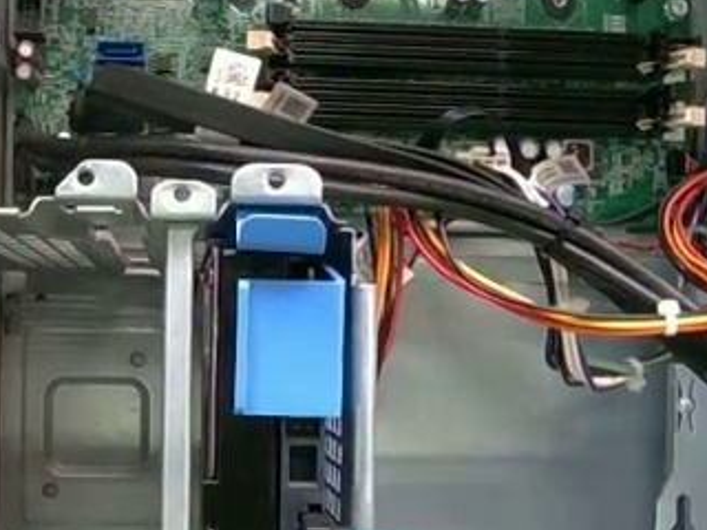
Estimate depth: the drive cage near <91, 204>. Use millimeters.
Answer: about 168 millimeters
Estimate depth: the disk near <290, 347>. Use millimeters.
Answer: about 167 millimeters
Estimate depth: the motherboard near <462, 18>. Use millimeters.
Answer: about 332 millimeters
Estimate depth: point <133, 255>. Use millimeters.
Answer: about 245 millimeters
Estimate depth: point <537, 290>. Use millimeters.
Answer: about 342 millimeters
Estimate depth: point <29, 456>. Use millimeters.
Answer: about 299 millimeters
